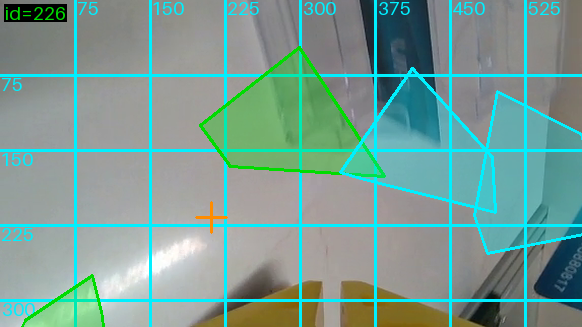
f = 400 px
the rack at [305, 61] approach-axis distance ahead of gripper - 13.3 cm
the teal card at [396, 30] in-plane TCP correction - Right by 2.8 cm; up by 4.4 cm
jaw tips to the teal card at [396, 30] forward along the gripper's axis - 10.9 cm
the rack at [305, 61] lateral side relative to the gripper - Left
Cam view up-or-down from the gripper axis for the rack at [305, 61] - Up
